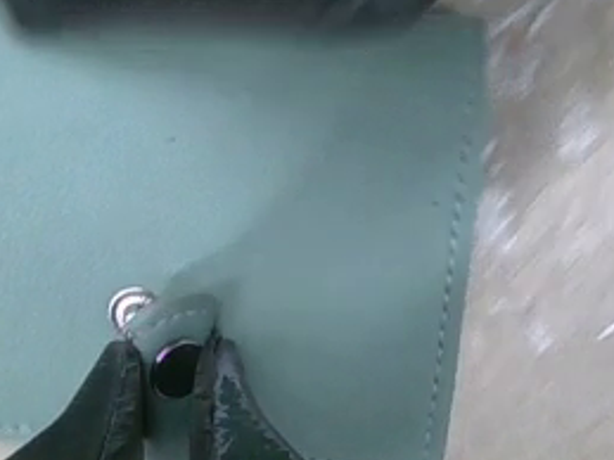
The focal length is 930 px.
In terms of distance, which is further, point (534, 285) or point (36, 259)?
point (534, 285)

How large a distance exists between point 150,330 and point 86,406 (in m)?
0.034

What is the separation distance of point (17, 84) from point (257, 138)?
3.9cm

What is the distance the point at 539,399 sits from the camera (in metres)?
0.173

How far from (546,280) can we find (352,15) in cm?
9.6

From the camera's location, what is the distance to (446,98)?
14.4 cm

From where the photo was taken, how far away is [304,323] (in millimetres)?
151

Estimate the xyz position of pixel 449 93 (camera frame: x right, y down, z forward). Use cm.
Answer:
(2.2, -2.1, 14.4)

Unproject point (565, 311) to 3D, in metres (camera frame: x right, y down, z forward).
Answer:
(0.046, 0.015, 0.170)

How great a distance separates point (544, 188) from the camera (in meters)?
0.165

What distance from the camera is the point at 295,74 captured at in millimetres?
143

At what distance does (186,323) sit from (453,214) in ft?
0.150

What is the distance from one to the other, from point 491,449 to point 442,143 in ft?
0.206

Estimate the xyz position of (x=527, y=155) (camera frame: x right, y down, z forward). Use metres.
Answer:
(0.038, -0.013, 0.164)

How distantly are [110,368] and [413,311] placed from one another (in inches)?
2.01

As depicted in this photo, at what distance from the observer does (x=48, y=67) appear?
143 millimetres

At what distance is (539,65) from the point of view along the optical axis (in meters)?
0.161

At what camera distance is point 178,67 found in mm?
143

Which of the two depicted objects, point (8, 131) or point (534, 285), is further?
point (534, 285)

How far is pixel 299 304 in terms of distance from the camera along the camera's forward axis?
0.493 ft
